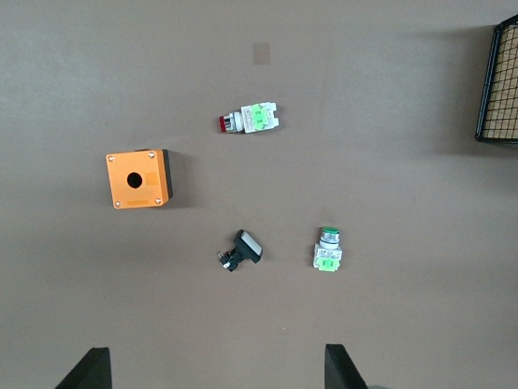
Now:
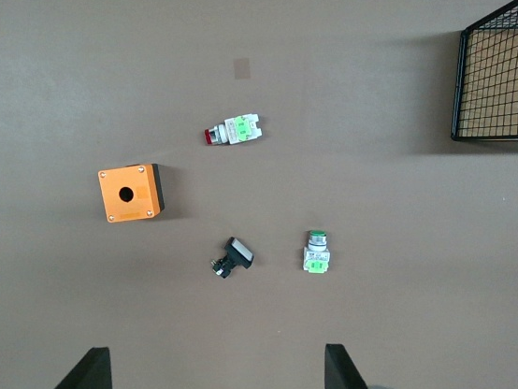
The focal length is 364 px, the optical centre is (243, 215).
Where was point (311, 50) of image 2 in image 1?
[336, 37]
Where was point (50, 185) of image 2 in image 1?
[54, 166]
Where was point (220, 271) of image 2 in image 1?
[227, 264]
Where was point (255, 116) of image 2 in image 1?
[273, 105]
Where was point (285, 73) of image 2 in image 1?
[307, 61]
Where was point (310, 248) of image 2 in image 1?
[322, 245]
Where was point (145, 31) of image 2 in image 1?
[161, 8]
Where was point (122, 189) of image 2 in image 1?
[131, 174]
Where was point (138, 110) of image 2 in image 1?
[150, 92]
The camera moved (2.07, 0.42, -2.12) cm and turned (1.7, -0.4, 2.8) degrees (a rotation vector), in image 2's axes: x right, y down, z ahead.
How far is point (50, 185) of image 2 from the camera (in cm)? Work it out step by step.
Same point in image 1: (54, 166)
Lens distortion: small
Without the rotation = (54, 166) rotated by (-1.7, 0.4, -2.8) degrees = (56, 186)
Disparity in x = 56 - 50 = 6 px, too small to triangulate
Depth by eye ~ 58.9 cm
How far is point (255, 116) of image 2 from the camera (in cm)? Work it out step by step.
Same point in image 1: (273, 105)
Lens distortion: small
Without the rotation = (273, 105) rotated by (-1.7, 0.4, -2.8) degrees = (270, 115)
Disparity in x = 270 - 255 = 15 px
Pixels from centre = 270 - 243 = 27 px
Depth = (focal length * move right - pixels from centre * move ahead) / disparity = (364 * 2.07 - 27 * (-2.12)) / 15 = (753.48 - (-57.24)) / 15 = 810.72 / 15 = 54.0 cm
